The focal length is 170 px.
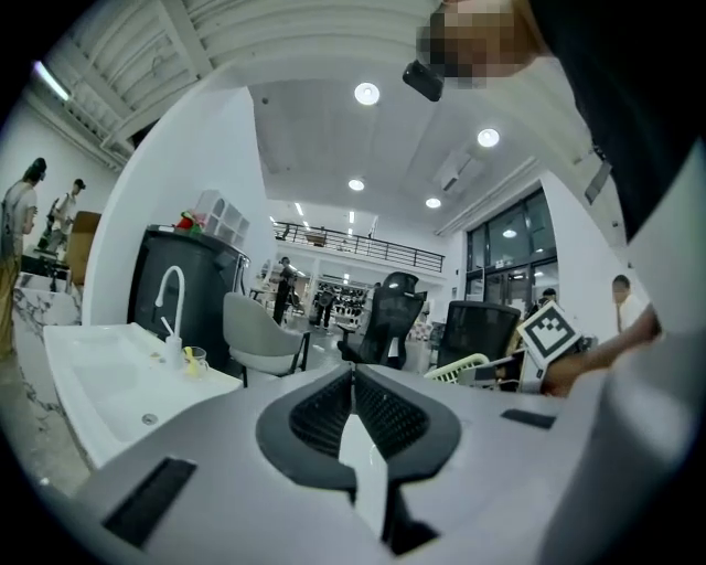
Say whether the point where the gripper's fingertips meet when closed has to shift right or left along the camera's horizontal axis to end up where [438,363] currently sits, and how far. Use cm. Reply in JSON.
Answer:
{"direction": "right", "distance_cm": 59.4}

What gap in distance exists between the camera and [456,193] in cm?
509.3

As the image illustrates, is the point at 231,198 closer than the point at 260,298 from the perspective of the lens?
Yes

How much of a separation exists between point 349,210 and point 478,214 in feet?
16.070

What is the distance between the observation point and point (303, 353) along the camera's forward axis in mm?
947

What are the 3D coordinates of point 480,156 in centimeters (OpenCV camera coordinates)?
(360.4, -354.8, 328.6)

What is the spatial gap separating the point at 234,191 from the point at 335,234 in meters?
4.692

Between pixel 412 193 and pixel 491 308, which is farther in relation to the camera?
pixel 412 193

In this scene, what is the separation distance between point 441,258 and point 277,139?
7706 millimetres

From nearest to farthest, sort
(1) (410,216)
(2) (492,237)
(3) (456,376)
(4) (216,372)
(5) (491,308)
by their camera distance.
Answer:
(3) (456,376), (4) (216,372), (5) (491,308), (2) (492,237), (1) (410,216)

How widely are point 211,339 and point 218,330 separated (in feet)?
0.269

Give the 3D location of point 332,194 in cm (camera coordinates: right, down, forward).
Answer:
(-78.7, -359.4, 632.4)

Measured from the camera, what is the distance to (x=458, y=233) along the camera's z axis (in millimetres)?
5768

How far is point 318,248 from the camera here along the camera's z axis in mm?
6047

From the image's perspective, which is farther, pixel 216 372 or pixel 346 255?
pixel 346 255

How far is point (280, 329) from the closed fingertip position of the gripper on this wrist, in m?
0.718

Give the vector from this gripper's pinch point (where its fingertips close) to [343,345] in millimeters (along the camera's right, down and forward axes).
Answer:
(-79, 497, 1271)

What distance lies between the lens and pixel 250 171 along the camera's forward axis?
2.430 m

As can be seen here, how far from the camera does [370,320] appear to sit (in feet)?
4.141

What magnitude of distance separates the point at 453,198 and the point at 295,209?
257.52 inches

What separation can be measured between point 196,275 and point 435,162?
638.3 centimetres

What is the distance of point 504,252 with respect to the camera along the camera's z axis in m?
3.872

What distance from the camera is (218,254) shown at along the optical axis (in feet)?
2.510

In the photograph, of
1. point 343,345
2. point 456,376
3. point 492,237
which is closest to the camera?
point 456,376

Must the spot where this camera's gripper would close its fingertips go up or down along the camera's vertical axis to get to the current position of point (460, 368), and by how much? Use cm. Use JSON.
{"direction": "down", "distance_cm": 9.7}

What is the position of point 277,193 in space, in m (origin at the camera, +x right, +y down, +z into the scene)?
(-3.148, -3.766, 6.220)

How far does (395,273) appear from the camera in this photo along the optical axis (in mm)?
1299
